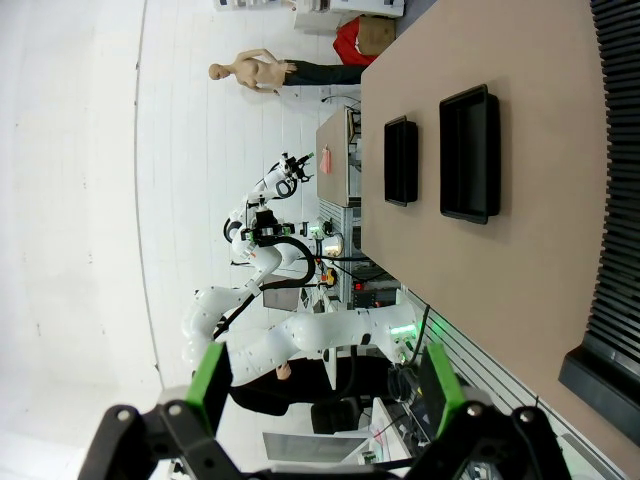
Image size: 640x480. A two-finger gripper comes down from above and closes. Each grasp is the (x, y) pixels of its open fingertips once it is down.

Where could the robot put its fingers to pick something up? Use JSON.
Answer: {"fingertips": [[470, 229], [471, 201]]}

